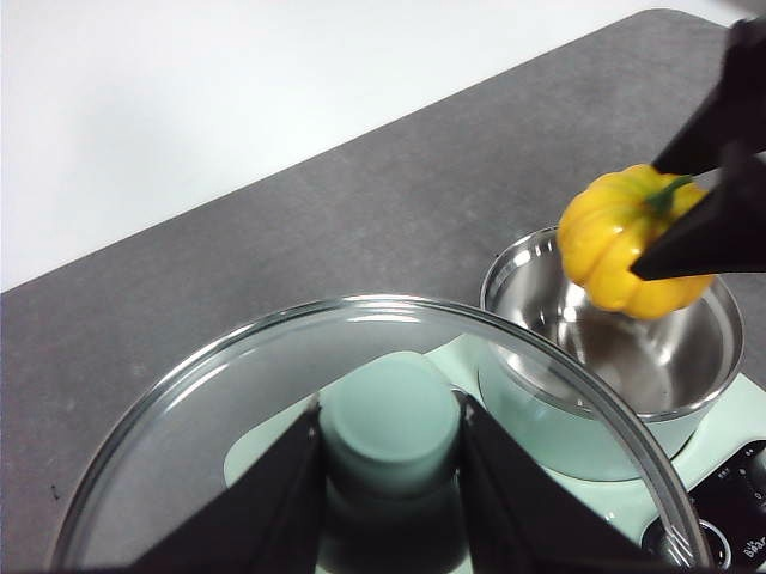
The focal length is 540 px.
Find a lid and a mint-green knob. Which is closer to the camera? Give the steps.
Lid: pixel (156, 471), depth: about 15.5 cm
Mint-green knob: pixel (389, 417), depth: about 10.3 cm
Depths: 10.3 < 15.5
Closer: mint-green knob
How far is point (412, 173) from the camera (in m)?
0.68
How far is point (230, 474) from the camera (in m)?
0.16
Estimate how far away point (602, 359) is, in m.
0.40
